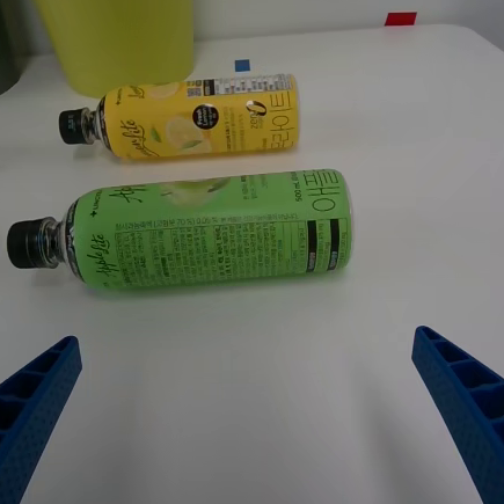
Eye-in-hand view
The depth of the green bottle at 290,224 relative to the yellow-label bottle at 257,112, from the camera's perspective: closer.
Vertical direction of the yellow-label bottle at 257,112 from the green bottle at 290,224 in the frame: up
